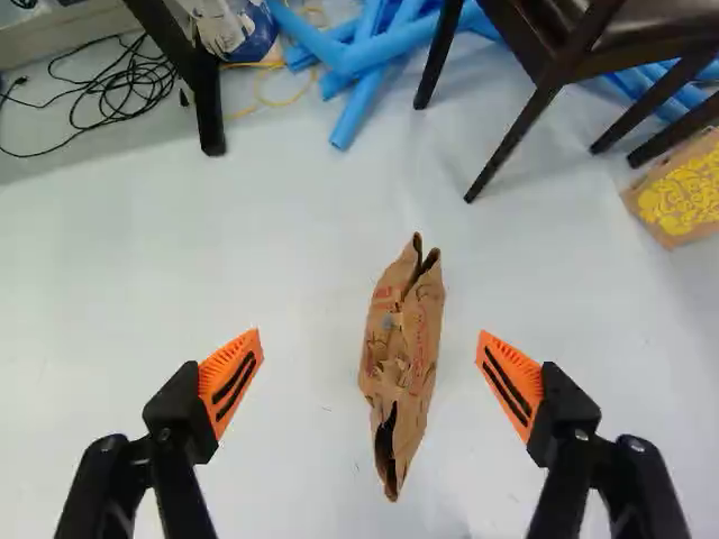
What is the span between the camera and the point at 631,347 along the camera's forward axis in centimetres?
69.2

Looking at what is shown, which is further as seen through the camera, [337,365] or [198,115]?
[198,115]

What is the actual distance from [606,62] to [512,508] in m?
0.925

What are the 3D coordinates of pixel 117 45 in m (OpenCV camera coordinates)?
(-0.930, -0.875, 0.941)

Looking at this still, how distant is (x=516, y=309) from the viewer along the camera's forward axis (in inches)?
28.31

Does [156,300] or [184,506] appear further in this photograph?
[156,300]

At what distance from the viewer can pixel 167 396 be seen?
11.7 cm

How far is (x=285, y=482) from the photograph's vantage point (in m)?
0.660

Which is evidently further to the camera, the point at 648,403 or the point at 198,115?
the point at 198,115

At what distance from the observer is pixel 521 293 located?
2.385 ft

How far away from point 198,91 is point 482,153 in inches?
34.19

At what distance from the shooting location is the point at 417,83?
863 millimetres

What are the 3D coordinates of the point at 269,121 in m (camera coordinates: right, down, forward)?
(-0.319, -0.509, 0.851)

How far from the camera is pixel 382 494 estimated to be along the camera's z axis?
64.8 cm

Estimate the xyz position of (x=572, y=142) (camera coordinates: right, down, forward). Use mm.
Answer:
(626, -430, 814)

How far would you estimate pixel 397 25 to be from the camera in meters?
0.712

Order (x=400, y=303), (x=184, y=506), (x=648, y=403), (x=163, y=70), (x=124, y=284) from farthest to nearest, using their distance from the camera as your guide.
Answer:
(x=163, y=70) → (x=124, y=284) → (x=648, y=403) → (x=400, y=303) → (x=184, y=506)

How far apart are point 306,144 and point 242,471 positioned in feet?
3.025

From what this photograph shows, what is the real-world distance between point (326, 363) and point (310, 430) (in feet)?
0.552

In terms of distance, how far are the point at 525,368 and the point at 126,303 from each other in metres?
0.981

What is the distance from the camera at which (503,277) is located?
0.737 metres

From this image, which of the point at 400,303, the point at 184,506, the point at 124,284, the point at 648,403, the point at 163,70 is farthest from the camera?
the point at 163,70

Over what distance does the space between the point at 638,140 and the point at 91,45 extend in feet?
6.372
